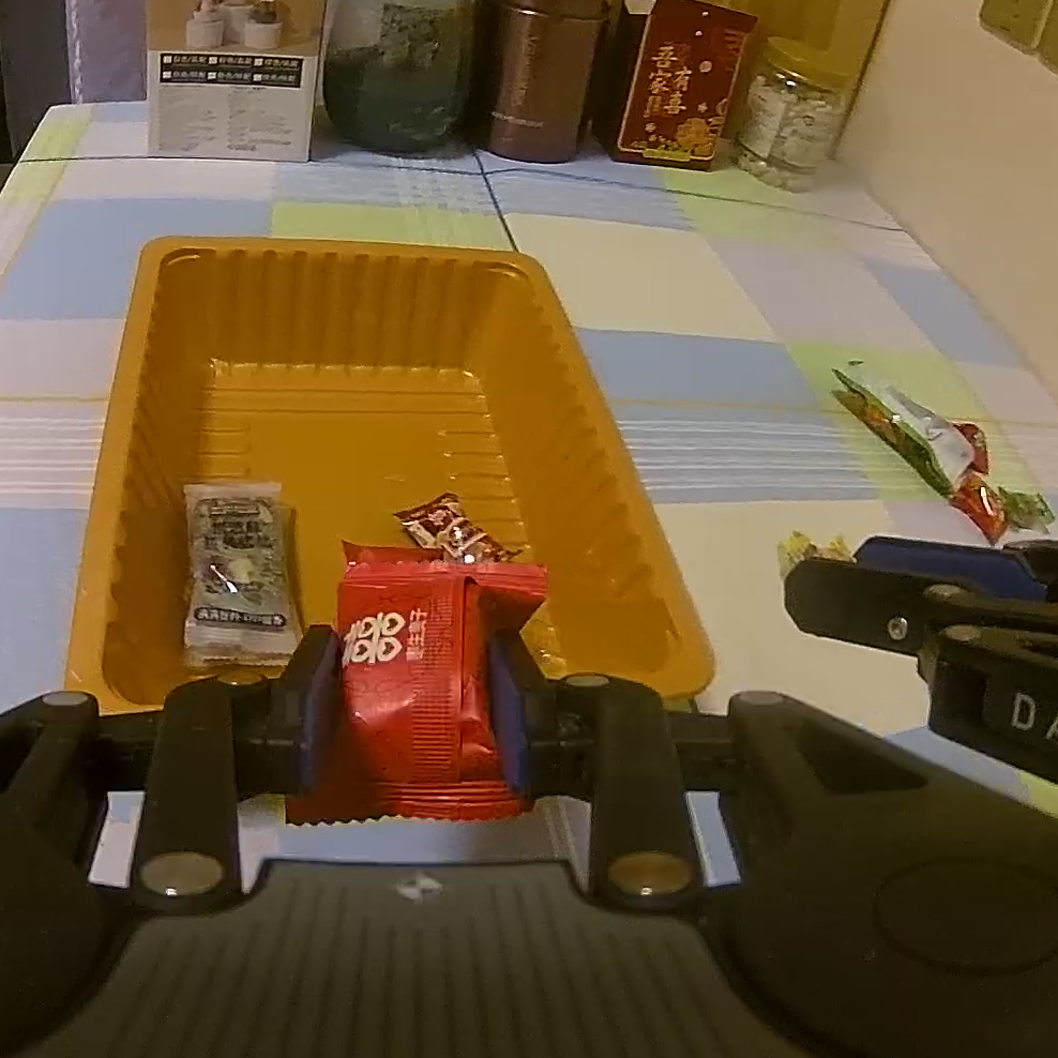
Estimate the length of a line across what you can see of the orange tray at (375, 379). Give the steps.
Physical size ≈ 21.2 cm
Edge pixels: (98, 475), (632, 465)
Apparent size = √((632 - 98)² + (475 - 465)²) = 534 px
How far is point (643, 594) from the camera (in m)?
0.29
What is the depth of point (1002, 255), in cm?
58.5
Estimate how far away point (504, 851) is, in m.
0.26
